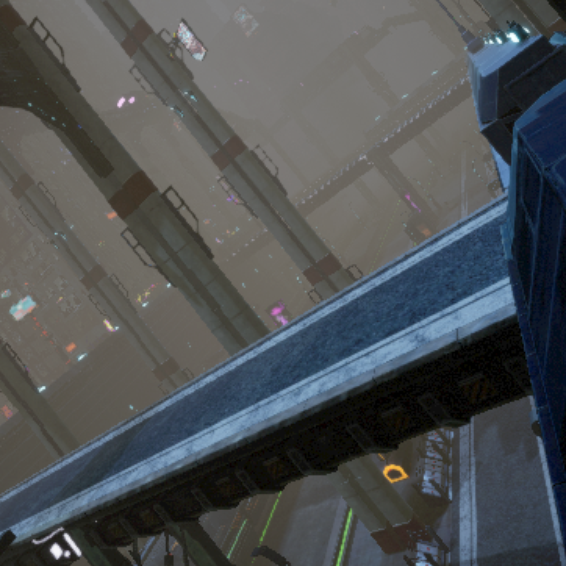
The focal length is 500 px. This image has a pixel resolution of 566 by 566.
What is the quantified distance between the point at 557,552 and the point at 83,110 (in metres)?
23.2

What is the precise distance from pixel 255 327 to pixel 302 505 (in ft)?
55.7

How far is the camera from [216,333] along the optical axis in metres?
21.6

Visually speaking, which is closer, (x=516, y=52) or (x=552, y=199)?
(x=552, y=199)

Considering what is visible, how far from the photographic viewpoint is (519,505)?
21491 millimetres

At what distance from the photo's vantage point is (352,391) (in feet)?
24.4

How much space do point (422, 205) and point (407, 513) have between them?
47992mm

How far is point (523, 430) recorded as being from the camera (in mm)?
24769

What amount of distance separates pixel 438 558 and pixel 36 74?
81.2ft

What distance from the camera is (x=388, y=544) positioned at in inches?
911

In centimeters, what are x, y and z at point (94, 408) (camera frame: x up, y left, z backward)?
(-1157, 1768, -4562)

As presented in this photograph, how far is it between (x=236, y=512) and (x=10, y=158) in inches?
1148

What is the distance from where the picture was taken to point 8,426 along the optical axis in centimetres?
3944

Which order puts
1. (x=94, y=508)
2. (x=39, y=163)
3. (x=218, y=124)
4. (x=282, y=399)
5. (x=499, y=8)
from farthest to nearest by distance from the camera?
(x=39, y=163) → (x=218, y=124) → (x=499, y=8) → (x=94, y=508) → (x=282, y=399)

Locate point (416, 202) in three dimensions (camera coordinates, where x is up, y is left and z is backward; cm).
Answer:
(994, -1539, -6225)

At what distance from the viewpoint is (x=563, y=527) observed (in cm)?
214

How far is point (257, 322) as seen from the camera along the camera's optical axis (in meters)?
20.9

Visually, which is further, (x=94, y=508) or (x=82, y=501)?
(x=82, y=501)

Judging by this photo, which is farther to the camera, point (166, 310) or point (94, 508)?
point (166, 310)

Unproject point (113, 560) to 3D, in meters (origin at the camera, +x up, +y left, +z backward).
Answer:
(-7.36, 4.63, -13.64)

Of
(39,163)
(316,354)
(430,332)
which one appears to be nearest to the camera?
(430,332)

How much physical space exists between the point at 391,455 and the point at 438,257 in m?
20.0

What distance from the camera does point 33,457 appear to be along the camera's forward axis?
39.2 m
